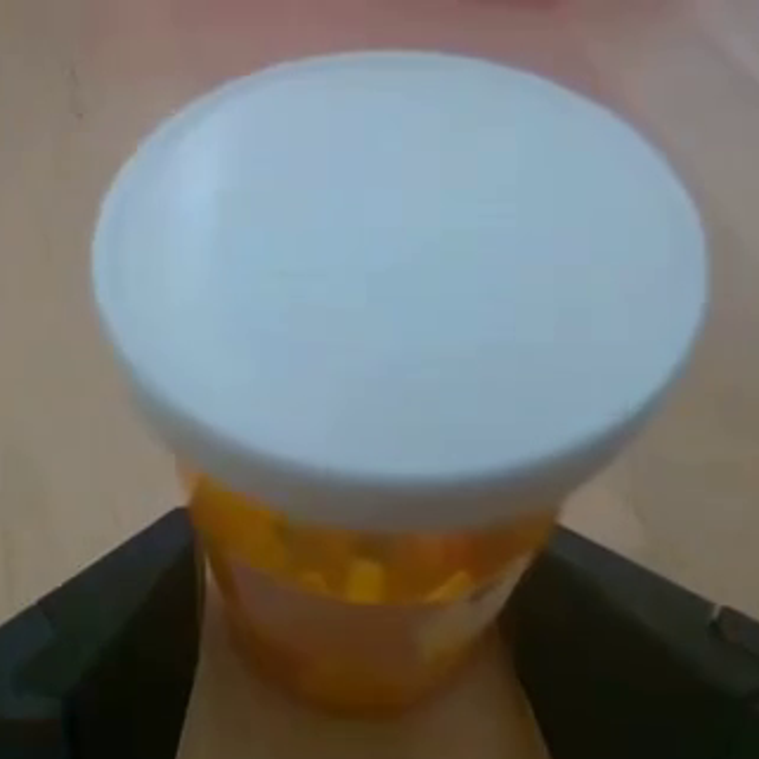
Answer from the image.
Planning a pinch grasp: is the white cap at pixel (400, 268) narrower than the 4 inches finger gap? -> yes
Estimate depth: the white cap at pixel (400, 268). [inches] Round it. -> 2 inches
